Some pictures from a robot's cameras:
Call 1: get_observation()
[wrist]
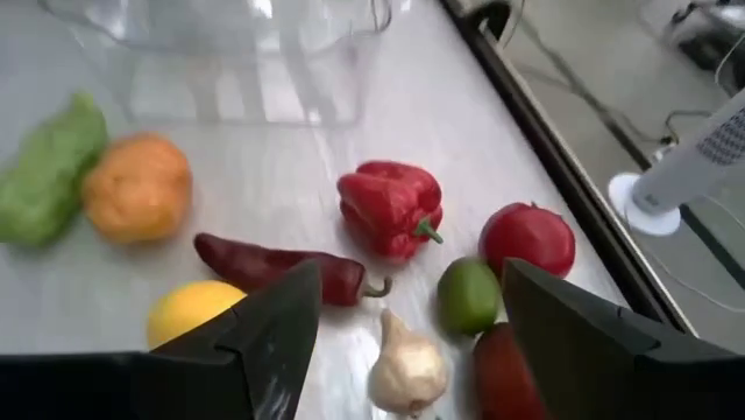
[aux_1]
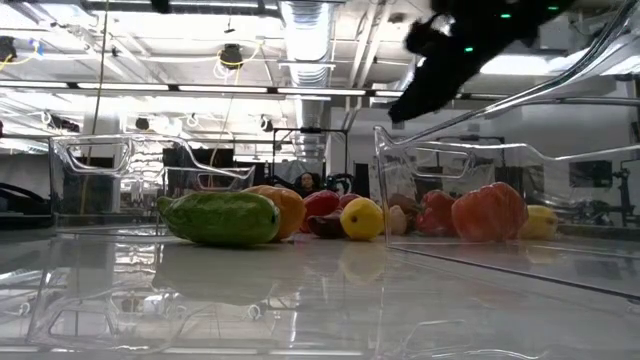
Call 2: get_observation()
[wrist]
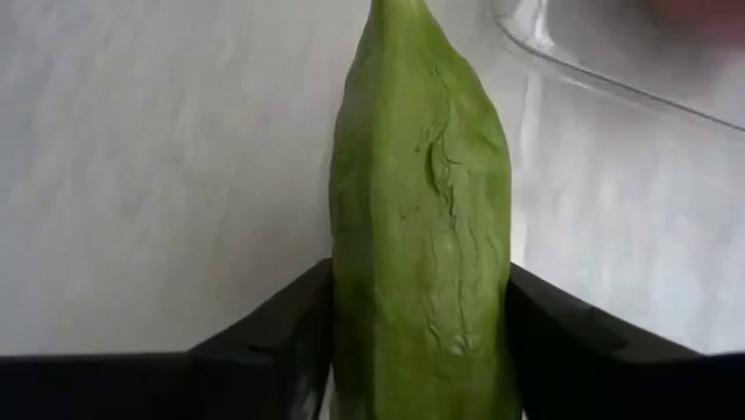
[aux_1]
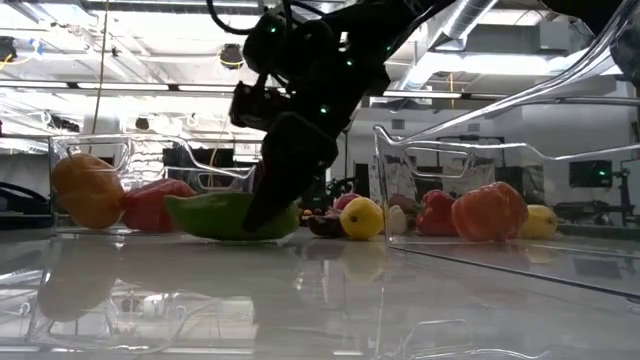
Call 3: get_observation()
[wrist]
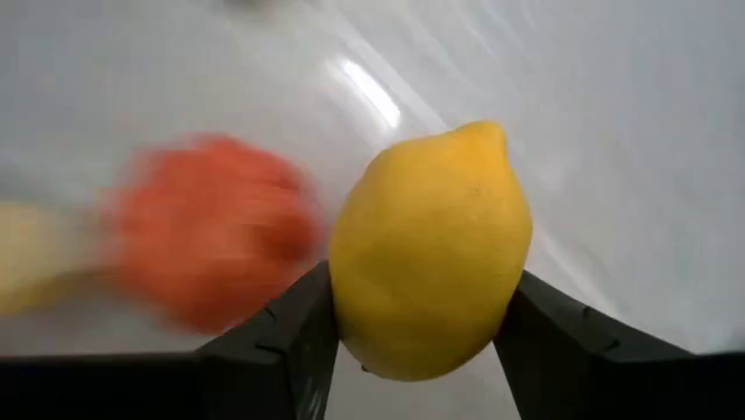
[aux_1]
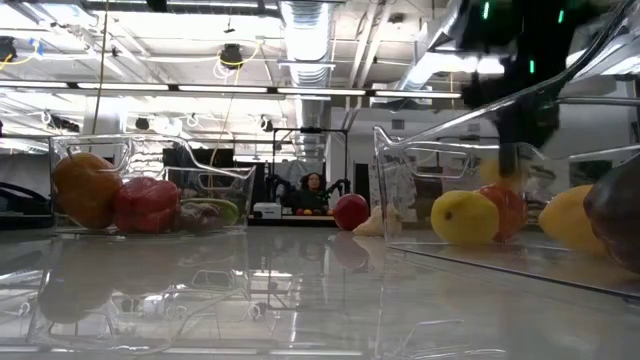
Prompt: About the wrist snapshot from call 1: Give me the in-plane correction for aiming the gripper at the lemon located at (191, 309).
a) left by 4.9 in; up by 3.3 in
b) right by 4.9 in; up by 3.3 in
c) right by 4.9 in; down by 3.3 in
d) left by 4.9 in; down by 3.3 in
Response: d

